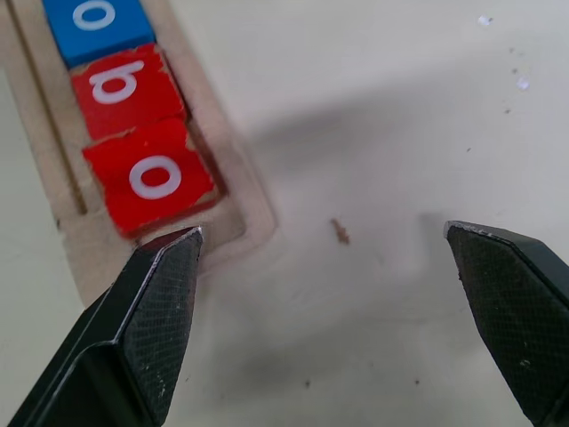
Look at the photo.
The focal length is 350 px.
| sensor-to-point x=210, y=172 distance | 12.1 centimeters |
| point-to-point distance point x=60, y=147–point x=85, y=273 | 4.5 centimeters |
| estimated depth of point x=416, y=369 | 10.7 centimeters |
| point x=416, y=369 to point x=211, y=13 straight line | 15.5 centimeters |
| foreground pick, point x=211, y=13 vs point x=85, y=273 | Point x=85, y=273 |
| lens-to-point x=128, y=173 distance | 10.6 centimeters |
